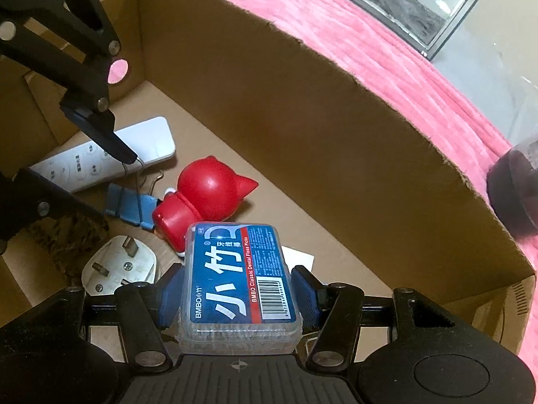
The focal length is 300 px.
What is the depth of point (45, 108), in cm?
19.4
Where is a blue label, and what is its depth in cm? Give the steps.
Pixel: (240, 285)
Endpoints: (193, 273), (285, 273)
Apparent size = 285 − 193 = 92 px
Real size ≈ 4.4 cm
Depth = focal length × real size / apparent size = 300 × 4.4 / 92 = 14.3 cm
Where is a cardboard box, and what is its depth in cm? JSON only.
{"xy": [355, 190], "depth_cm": 17.8}
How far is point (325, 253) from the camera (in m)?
0.23
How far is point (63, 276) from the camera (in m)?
0.19
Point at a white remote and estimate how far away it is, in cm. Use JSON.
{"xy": [85, 166], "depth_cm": 21.2}
